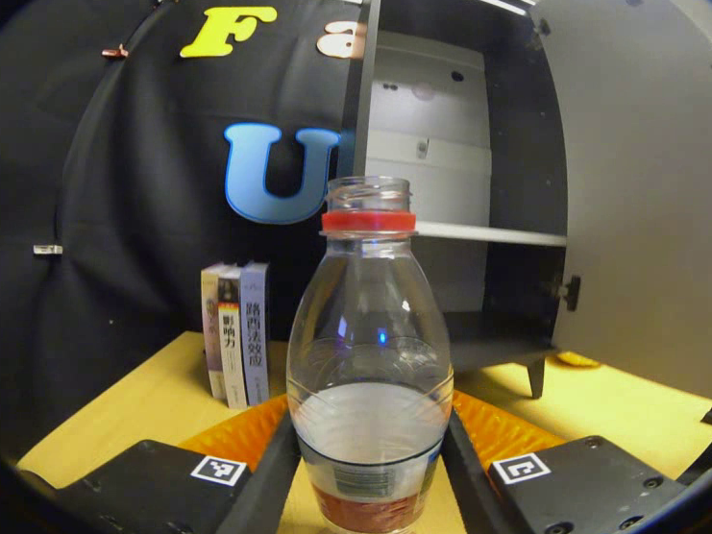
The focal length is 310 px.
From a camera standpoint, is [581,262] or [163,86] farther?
[163,86]

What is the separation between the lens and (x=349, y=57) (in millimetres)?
738

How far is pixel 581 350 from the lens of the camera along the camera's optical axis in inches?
13.70

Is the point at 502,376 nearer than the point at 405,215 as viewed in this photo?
No

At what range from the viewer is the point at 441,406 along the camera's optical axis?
3.72 inches

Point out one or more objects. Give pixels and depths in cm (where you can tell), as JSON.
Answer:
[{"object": "clear bottle", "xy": [370, 349]}, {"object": "cabinet shelf", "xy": [490, 233], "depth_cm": 37.4}]

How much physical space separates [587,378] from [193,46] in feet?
4.84

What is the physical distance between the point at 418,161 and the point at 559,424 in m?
0.65

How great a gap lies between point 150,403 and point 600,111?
0.88 m

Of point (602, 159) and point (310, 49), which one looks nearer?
point (602, 159)

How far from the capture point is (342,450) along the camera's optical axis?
87mm

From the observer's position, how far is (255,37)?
660 millimetres

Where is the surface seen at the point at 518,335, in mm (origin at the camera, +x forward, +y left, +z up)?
(473, -282, -141)

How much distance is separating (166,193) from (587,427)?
1078mm

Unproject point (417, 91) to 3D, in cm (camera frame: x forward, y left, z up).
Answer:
(60.6, -14.3, 46.8)

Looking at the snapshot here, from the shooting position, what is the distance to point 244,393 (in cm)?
43.0

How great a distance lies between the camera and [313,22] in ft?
2.27

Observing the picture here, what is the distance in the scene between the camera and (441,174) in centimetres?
63.1
